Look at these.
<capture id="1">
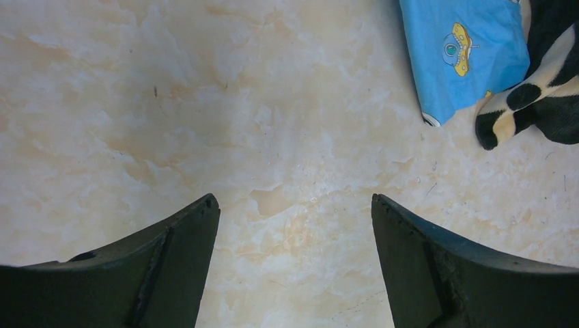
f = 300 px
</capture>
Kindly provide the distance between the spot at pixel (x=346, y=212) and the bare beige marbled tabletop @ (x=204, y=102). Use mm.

172 millimeters

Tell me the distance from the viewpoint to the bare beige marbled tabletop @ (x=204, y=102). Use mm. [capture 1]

245 millimeters

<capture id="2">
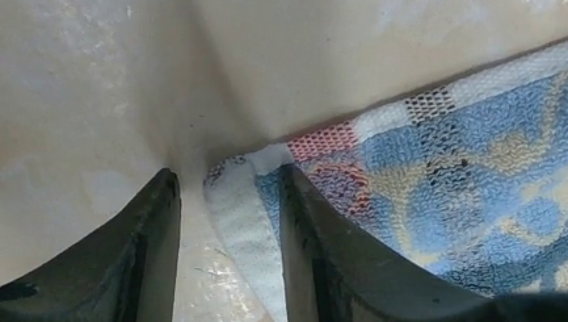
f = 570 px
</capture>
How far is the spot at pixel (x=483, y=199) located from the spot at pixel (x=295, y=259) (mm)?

73 millimeters

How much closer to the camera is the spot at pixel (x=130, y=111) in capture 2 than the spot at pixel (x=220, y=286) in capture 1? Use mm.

137 millimeters

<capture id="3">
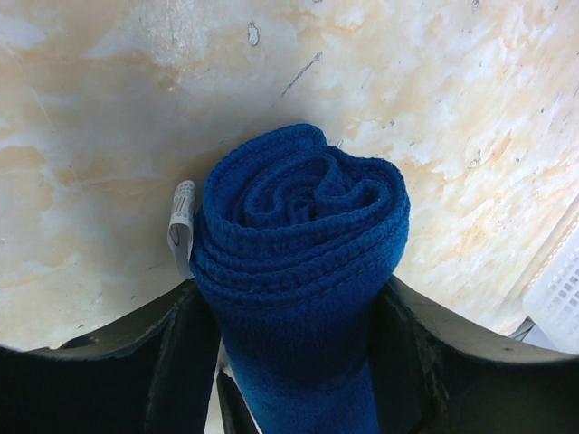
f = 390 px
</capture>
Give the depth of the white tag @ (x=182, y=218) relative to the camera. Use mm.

110 millimeters

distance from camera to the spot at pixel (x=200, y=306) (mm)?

110 millimeters

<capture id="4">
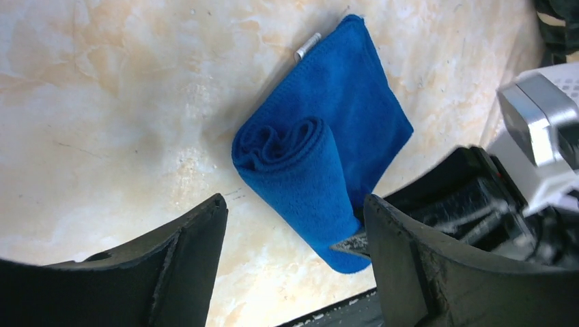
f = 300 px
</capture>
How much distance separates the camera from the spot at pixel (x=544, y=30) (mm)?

528 millimeters

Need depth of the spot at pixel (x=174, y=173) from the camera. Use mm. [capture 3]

118 millimeters

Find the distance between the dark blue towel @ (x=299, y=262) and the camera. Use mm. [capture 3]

103 millimeters

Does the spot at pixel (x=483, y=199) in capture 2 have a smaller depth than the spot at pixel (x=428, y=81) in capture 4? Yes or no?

yes

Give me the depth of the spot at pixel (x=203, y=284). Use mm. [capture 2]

175 millimeters

